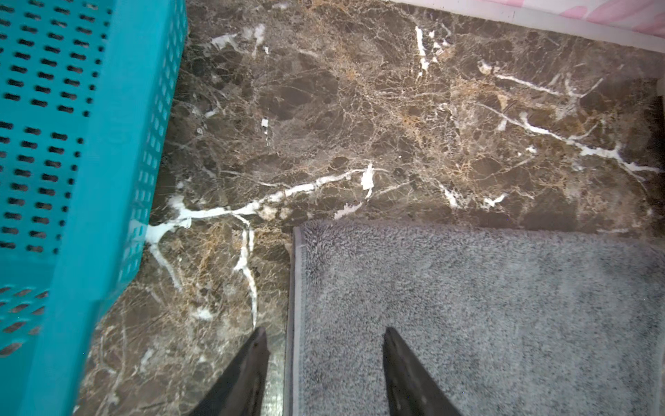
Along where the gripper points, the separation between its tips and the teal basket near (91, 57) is 13 centimeters.
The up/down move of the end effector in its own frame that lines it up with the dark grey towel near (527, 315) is 8 centimeters down.
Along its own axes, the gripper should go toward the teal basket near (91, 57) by 16 centimeters to the left and 10 centimeters up.
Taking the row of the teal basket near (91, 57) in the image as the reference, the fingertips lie below it.
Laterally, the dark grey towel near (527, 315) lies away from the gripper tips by 18 centimeters to the right.
